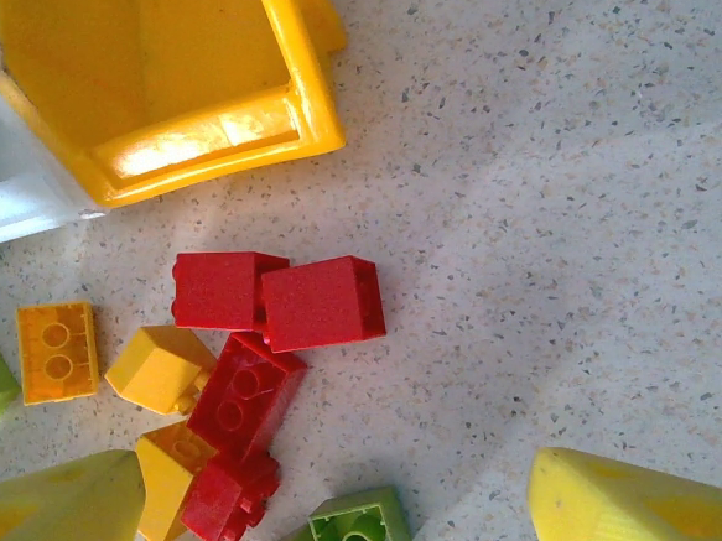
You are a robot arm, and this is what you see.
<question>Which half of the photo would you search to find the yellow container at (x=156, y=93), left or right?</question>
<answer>Left</answer>
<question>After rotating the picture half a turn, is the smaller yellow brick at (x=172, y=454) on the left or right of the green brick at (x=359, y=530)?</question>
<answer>Right</answer>
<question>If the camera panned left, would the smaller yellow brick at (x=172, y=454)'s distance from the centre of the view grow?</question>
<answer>No</answer>
